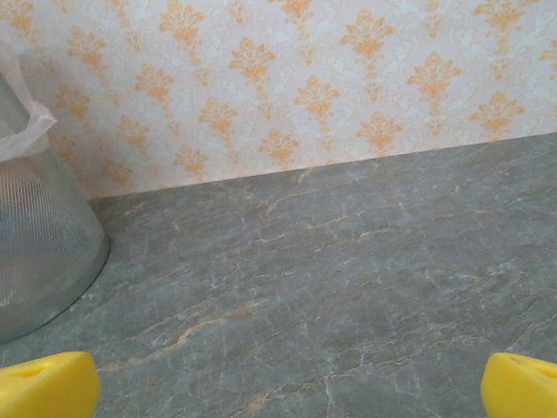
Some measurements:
Query: What is the separation between the fingertips and the bin located at x=17, y=248 in centimetres? Roughly is fine. Answer in a sentence.
Result: I'd put it at 43 cm.
